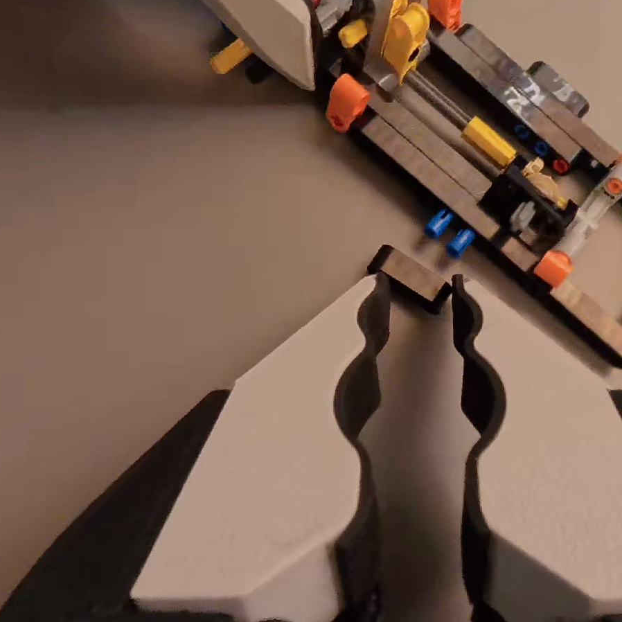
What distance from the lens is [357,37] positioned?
14.9 cm

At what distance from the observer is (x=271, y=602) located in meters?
0.064

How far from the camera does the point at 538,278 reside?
14.9 centimetres

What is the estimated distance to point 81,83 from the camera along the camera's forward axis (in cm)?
17.0

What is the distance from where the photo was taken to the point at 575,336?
0.153m

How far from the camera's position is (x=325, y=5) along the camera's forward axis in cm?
16.5
